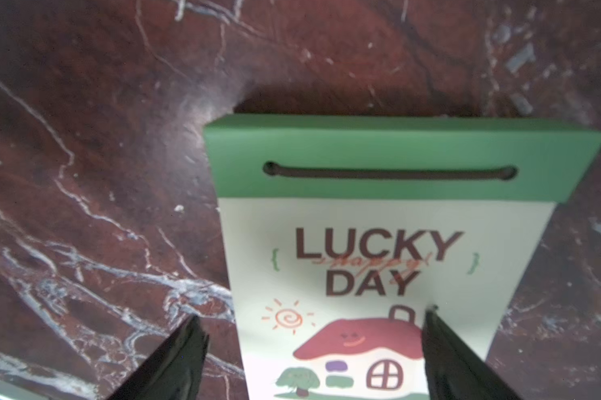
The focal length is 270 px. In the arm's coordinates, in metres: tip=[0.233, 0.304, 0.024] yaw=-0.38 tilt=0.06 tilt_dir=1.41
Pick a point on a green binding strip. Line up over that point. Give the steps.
Green binding strip: at (551, 150)
Spot straight below the gripper: (311, 325)
Offset right in the picture ~ 0.056 m
Offset up in the picture ~ 0.064 m
Picture right, in the arm's axes = (cos(yaw), sin(yaw)) = (cos(-0.38), sin(-0.38)) = (0.929, -0.371)
Picture up, in the arm's axes = (-sin(yaw), cos(yaw)) = (0.371, 0.929)
Move = offset right * picture right + offset up * picture up = 0.056 * (0.929, -0.371) + 0.064 * (0.371, 0.929) = (0.076, 0.039) m
Goal = tip + move = (0.233, 0.304) + (0.076, 0.039) = (0.309, 0.343) m
Length of the move = sqrt(0.076**2 + 0.039**2) = 0.085 m
Lined up already (within 0.02 m)? 0.085 >= 0.02, so no
